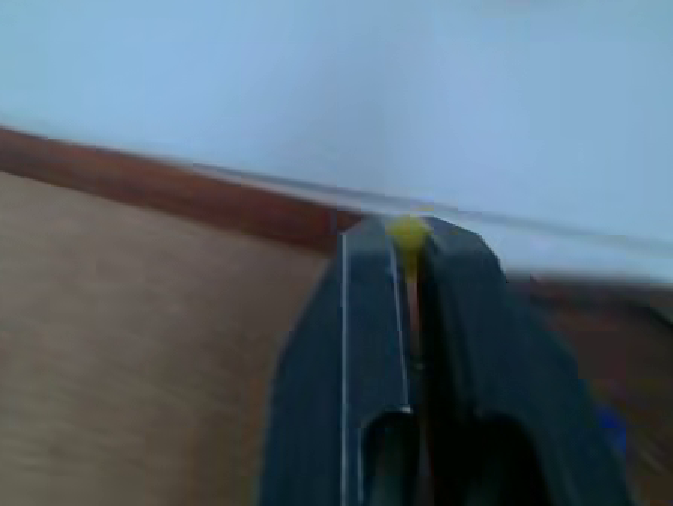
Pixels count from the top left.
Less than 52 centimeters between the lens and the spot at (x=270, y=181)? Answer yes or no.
Yes.
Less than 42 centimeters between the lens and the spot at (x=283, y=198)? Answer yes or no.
Yes.
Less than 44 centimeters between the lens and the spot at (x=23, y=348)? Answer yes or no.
Yes.
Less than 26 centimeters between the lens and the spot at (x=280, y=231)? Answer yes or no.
Yes.
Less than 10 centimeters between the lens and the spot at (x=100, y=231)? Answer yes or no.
No.
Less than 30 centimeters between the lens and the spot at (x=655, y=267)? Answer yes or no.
Yes.
